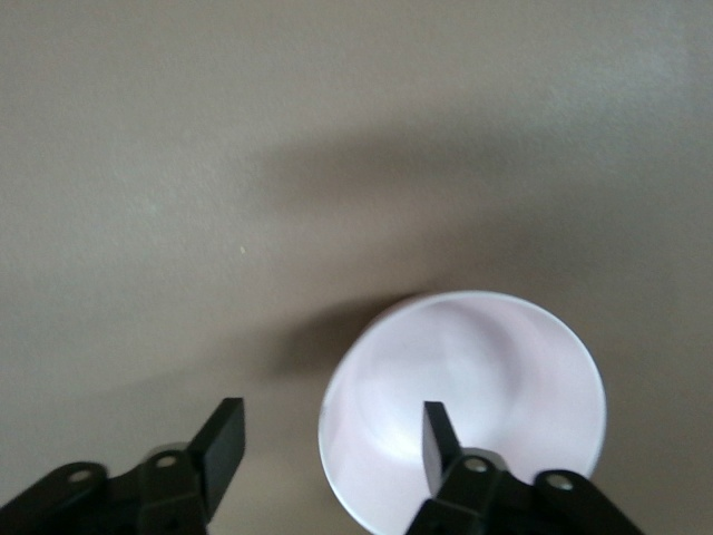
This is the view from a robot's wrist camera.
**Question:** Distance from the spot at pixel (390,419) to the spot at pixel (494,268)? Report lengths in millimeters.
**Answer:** approximately 86 mm

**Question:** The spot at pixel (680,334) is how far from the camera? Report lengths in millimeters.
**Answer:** approximately 210 mm

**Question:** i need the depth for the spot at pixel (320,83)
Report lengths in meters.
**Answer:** approximately 0.180 m

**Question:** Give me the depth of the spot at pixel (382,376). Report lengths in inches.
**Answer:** approximately 7.9 in

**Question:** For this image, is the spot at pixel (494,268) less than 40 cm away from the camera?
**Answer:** yes

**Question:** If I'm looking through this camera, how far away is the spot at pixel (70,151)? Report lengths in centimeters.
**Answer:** approximately 17.8 cm

